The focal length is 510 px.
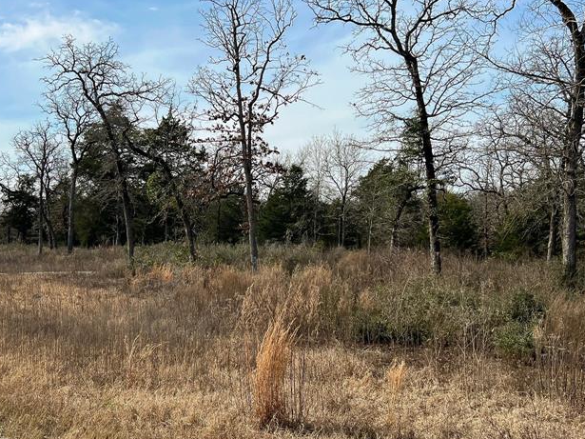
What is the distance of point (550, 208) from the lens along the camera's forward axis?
18.5 meters

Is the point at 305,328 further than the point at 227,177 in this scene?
No

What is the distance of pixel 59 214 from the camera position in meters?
48.3

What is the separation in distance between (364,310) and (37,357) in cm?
555

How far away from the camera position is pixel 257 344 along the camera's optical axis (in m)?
8.05

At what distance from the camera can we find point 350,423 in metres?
5.07

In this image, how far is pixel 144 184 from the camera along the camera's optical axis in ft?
77.4

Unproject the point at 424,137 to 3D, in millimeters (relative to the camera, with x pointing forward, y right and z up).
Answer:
(15028, 3724, 2331)

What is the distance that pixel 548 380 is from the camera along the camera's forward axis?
6.35 metres

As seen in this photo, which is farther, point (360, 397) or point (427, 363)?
point (427, 363)

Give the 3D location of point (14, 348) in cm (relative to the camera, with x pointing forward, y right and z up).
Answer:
(772, -444, -205)

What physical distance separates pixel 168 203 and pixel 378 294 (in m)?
12.5

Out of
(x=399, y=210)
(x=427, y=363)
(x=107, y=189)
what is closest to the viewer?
(x=427, y=363)

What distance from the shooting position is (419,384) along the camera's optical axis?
6.56 meters

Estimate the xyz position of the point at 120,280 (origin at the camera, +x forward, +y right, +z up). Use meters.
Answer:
(18.10, -6.33, -2.24)

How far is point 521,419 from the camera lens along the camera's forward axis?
5.33 meters

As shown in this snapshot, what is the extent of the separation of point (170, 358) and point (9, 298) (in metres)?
7.54

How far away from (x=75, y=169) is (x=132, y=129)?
1088 cm

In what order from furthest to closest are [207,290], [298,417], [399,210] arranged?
[399,210] → [207,290] → [298,417]

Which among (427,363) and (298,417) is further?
(427,363)

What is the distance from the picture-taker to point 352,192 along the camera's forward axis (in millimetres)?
45487

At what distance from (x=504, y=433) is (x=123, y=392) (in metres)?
3.99

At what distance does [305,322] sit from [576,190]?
325 inches
